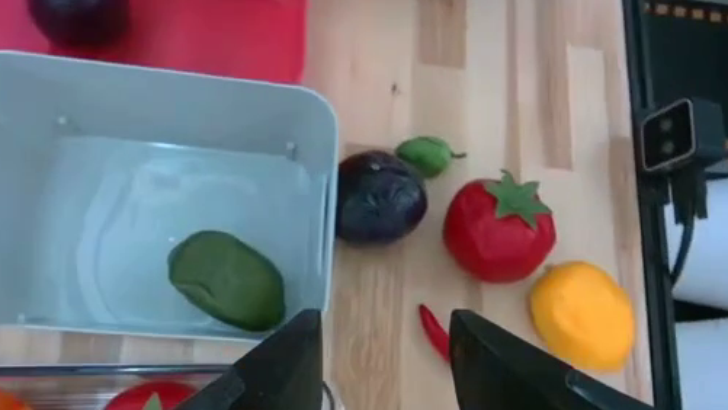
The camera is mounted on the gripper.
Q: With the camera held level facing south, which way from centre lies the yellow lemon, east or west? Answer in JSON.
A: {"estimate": "west"}
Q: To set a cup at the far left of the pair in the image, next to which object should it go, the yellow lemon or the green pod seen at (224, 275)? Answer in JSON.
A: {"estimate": "the green pod"}
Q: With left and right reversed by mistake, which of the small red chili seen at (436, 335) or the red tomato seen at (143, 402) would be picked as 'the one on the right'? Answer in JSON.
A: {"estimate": "the red tomato"}
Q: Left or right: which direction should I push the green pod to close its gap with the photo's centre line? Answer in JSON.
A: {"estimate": "right"}
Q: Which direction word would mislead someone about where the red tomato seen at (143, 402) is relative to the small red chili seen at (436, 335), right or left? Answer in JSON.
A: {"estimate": "right"}
